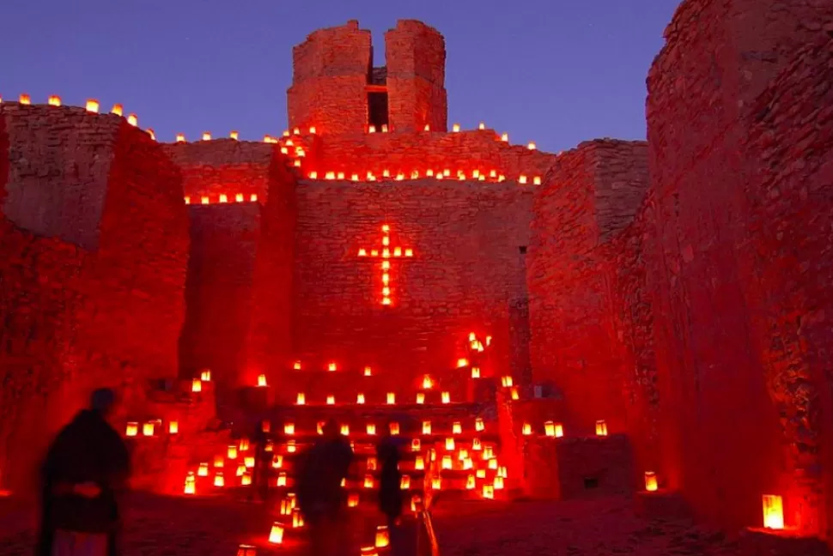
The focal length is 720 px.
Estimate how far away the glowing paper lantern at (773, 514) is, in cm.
504.1
